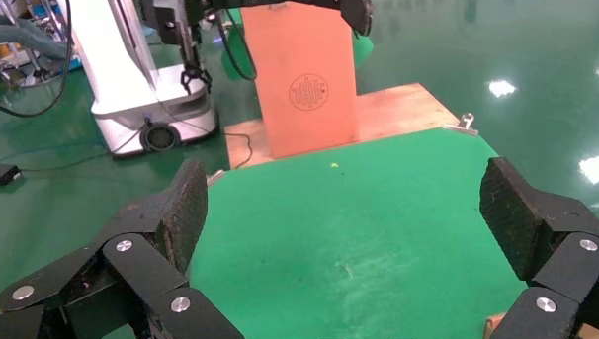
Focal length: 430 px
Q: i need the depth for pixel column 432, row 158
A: Depth: 76 cm.
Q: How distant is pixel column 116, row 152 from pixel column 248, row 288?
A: Around 145 cm.
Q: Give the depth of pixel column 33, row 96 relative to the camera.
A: About 236 cm from the camera.
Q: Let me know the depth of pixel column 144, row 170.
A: Roughly 175 cm.
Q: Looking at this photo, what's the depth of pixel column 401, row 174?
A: Around 73 cm.
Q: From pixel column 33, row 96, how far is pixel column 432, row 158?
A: Approximately 234 cm.
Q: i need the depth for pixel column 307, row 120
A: Roughly 142 cm from the viewpoint.
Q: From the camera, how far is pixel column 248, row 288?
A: The camera is 57 cm from pixel column 248, row 288.
